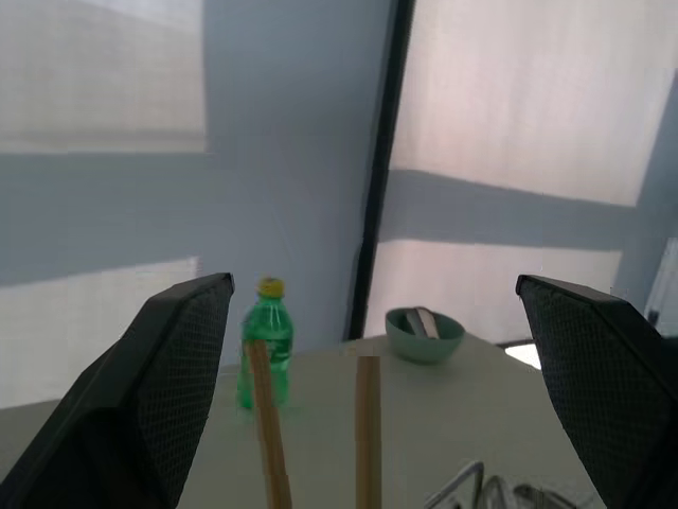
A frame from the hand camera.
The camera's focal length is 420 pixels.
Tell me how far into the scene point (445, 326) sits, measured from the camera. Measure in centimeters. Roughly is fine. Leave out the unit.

78

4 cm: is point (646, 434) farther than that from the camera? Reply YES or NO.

YES.

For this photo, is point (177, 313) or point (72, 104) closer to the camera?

point (177, 313)

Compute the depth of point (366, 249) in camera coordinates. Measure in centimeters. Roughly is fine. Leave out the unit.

102

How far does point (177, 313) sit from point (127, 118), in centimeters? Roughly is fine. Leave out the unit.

71

